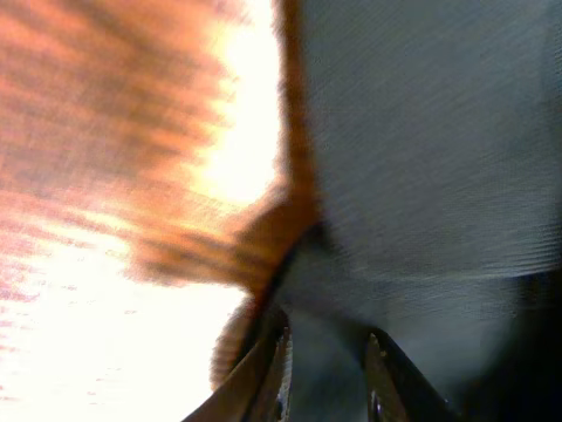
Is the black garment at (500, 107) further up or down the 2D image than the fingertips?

up

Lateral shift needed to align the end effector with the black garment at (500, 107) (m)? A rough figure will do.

right: 0.04 metres

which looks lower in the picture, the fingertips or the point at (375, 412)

the point at (375, 412)

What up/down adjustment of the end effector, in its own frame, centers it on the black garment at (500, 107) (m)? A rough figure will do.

up: 0.05 metres

